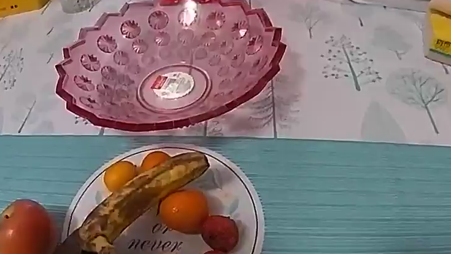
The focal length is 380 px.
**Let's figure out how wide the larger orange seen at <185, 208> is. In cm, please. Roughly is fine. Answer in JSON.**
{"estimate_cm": 4}

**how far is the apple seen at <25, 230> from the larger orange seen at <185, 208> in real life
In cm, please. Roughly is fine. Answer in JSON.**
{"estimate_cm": 15}

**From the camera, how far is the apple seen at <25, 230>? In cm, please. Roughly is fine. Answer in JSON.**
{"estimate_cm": 30}

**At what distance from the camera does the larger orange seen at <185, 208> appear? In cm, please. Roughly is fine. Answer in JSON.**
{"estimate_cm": 33}

